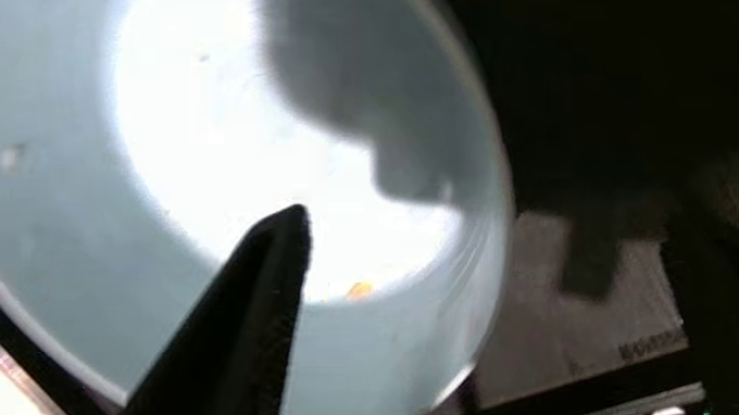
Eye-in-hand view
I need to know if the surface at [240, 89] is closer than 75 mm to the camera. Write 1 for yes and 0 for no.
0
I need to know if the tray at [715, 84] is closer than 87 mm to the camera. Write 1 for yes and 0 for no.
0
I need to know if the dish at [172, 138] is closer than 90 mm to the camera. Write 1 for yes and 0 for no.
0
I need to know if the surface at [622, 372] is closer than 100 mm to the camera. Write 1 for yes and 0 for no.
0
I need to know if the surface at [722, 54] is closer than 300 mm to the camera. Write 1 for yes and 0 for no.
1
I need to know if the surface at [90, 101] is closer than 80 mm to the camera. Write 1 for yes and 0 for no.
0
